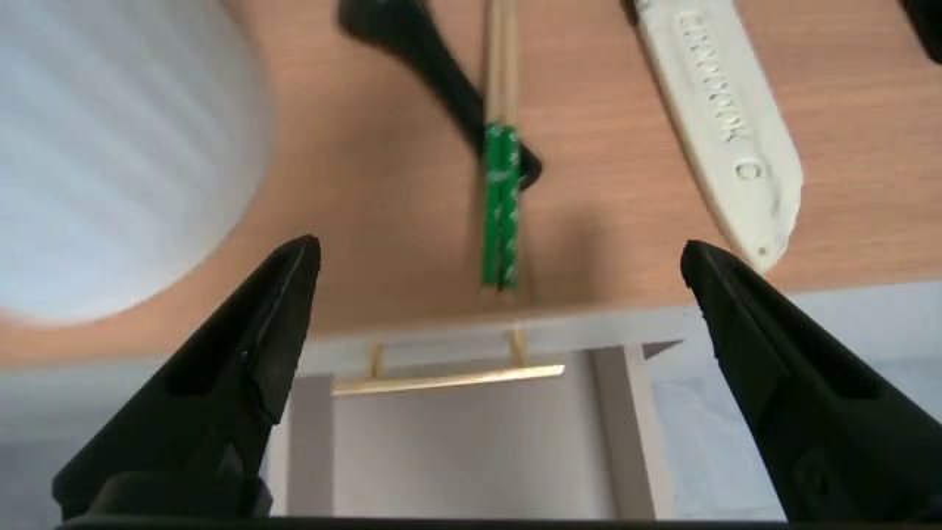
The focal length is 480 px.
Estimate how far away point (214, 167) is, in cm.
19.4
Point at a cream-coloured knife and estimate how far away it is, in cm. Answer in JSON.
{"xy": [714, 86], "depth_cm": 24.3}
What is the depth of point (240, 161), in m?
0.212
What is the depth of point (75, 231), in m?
0.162
